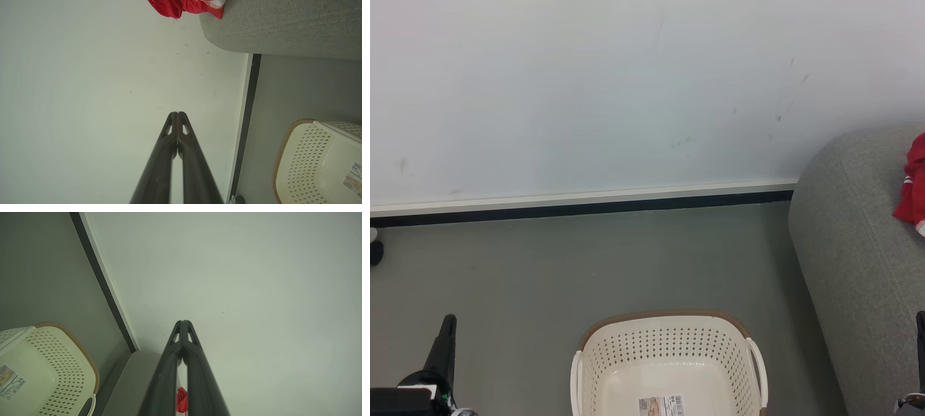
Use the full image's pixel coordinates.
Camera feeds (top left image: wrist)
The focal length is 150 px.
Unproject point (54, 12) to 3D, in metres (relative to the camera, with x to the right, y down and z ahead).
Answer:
(-0.431, -0.304, 0.491)

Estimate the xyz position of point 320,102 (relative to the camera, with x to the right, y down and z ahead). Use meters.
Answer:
(0.412, 0.000, 0.403)

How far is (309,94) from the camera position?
43.5 centimetres

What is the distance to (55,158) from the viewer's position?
69.8cm

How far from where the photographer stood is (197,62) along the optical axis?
0.61 m

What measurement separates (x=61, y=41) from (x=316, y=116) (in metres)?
0.90

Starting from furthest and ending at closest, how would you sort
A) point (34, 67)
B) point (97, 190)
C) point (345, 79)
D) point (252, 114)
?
point (97, 190) > point (252, 114) > point (34, 67) > point (345, 79)

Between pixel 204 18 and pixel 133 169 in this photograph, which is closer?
pixel 204 18

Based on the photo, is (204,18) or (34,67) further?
(34,67)

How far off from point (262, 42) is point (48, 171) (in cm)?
107.1

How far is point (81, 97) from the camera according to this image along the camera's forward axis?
60.9 cm

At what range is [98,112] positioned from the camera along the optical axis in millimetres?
642

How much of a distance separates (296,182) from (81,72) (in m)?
0.85

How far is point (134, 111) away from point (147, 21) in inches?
14.37

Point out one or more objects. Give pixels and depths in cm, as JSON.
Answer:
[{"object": "seat", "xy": [289, 26], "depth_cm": 16.1}]

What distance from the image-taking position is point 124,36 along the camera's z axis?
21.48 inches

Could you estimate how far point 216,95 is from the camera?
66.7cm

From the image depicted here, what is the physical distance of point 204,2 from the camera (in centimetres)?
24.0
